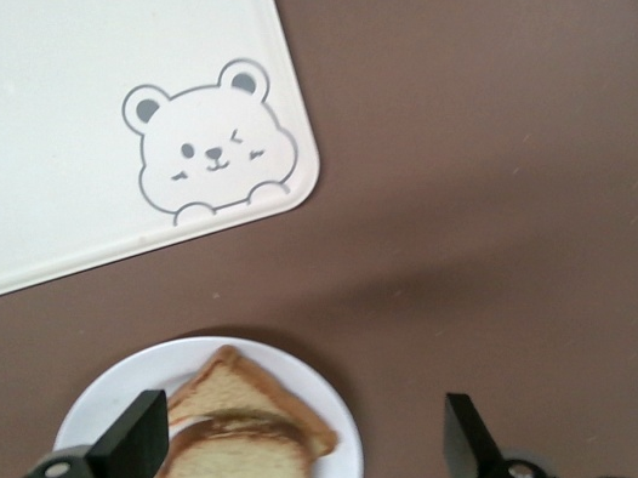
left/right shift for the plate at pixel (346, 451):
16 millimeters right
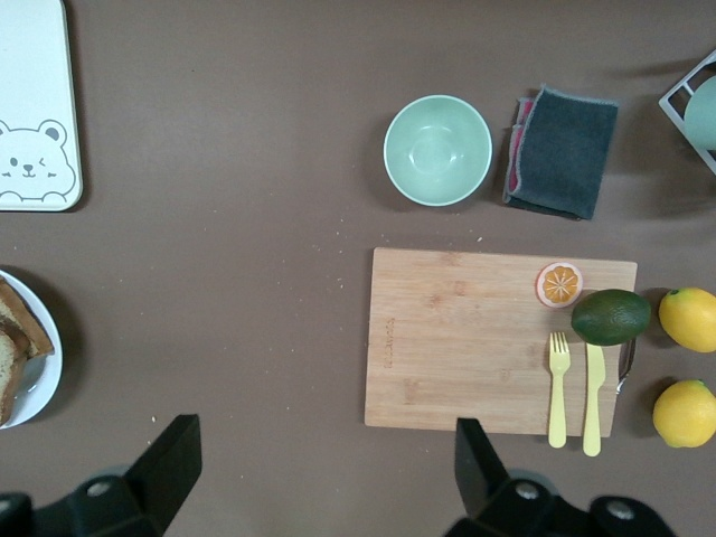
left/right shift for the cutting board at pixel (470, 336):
154 millimeters right
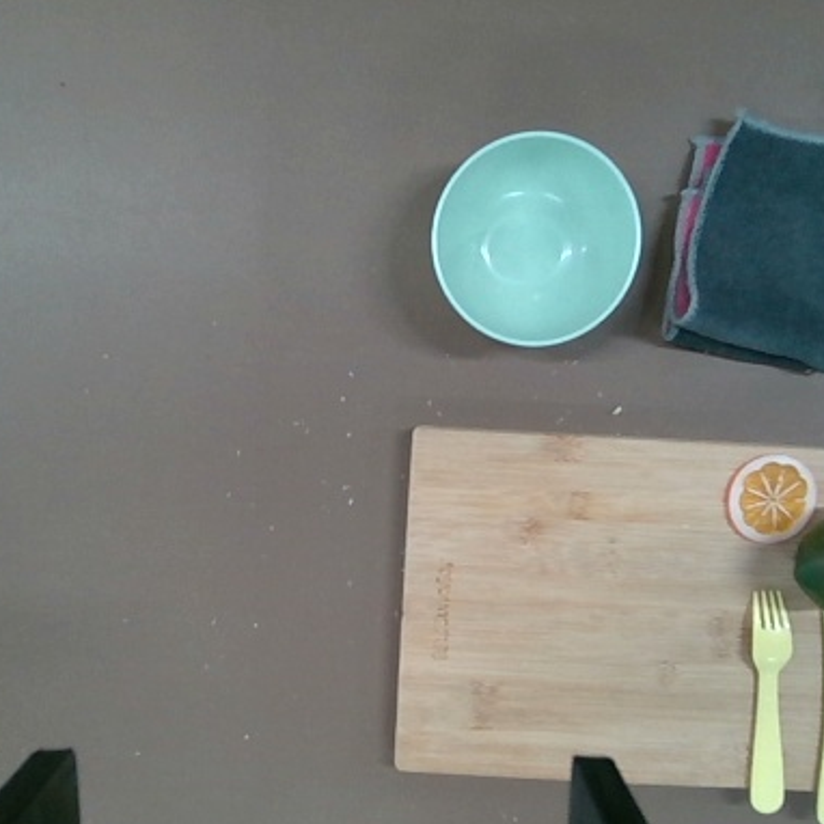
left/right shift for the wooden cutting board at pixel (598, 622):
154 millimeters right
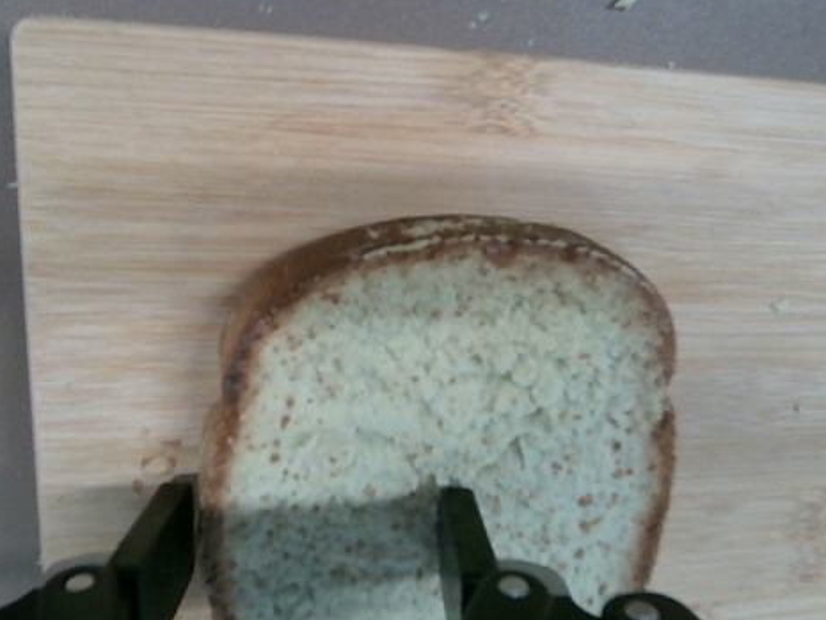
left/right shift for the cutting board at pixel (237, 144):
15 millimeters left
